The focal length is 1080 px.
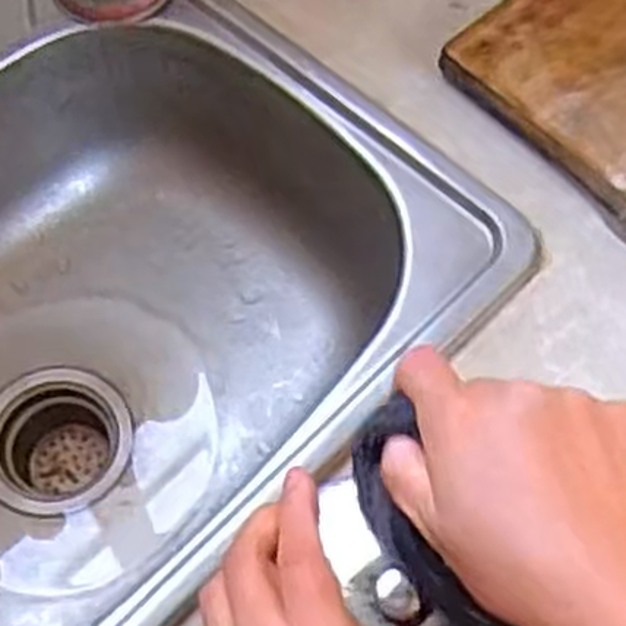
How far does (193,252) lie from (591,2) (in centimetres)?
31.5

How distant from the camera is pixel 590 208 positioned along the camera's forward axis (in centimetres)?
65.2

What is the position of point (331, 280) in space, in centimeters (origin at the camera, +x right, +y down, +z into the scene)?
(1.2, -2.2, 75.0)

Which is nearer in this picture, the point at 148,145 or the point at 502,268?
the point at 502,268

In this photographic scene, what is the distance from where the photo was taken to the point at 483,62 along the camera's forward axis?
66.9 centimetres

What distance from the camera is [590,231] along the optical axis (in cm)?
64.4

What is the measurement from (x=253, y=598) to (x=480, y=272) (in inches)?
11.97

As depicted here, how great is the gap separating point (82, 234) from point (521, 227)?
12.97 inches

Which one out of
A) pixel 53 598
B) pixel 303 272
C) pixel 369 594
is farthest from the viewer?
pixel 303 272

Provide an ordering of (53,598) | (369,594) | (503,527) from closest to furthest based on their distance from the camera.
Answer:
1. (503,527)
2. (369,594)
3. (53,598)

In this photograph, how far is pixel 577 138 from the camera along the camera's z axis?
0.64 meters

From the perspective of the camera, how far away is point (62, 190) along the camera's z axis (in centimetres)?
78.3

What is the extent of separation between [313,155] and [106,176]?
0.572ft

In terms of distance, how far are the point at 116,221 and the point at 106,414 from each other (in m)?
0.14

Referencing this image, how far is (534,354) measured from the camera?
60.5cm

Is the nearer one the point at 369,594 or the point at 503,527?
the point at 503,527

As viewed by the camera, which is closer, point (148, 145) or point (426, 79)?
point (426, 79)

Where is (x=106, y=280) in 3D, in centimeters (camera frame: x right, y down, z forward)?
(-15.5, -2.5, 80.1)

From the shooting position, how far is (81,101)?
753 millimetres

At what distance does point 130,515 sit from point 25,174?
0.26 m

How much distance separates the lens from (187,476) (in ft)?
2.38

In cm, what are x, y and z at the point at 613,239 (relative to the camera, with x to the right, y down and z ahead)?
(17.4, -4.2, 64.1)

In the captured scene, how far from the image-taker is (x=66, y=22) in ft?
2.35
